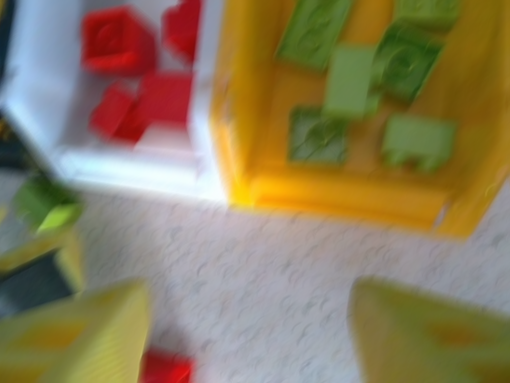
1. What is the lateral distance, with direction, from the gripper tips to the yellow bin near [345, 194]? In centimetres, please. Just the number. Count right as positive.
4.8
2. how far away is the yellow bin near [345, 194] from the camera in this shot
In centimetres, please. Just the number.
17.8
